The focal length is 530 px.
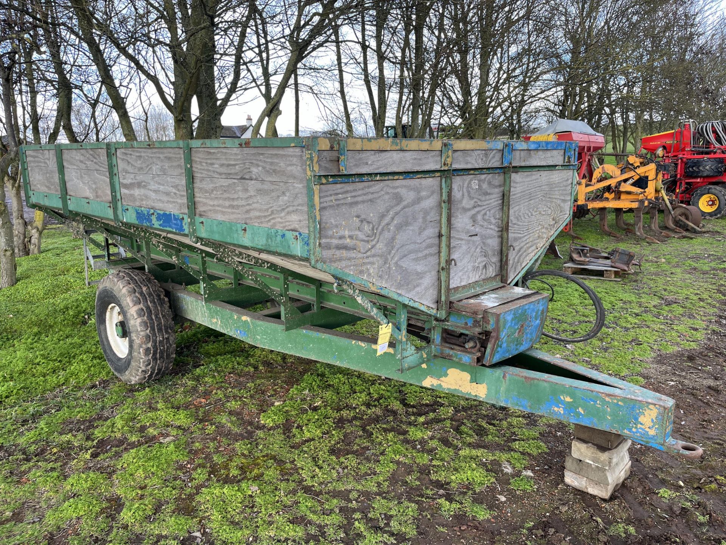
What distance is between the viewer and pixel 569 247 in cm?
925

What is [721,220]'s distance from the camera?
43.2ft

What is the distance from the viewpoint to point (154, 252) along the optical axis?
4.84m

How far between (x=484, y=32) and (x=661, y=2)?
10214 mm

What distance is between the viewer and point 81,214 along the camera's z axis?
4543 mm

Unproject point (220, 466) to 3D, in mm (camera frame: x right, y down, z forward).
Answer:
(-840, 1138, 3092)

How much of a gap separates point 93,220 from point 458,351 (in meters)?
3.43

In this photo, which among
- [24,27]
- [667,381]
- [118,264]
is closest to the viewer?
[667,381]

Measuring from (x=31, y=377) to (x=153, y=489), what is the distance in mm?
2131

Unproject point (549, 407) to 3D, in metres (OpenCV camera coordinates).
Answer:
(0.91, 0.66, 2.57)

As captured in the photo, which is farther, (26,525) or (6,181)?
(6,181)

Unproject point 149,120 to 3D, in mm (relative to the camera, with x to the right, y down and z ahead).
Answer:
(-6750, -4797, 16641)

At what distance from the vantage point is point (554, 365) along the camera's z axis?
2873mm

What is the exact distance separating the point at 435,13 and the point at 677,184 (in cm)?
858

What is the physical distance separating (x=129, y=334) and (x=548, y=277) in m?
5.80

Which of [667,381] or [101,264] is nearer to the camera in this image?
[667,381]

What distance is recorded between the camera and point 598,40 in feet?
41.1

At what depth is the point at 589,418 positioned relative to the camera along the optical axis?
98.0 inches

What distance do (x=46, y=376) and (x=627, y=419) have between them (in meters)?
4.27

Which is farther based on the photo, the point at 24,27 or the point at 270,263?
the point at 24,27

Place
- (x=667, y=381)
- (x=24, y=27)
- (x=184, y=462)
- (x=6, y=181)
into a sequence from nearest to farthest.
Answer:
1. (x=184, y=462)
2. (x=667, y=381)
3. (x=24, y=27)
4. (x=6, y=181)

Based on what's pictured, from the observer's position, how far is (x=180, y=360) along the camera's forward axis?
4680 mm

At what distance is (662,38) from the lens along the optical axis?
1720cm
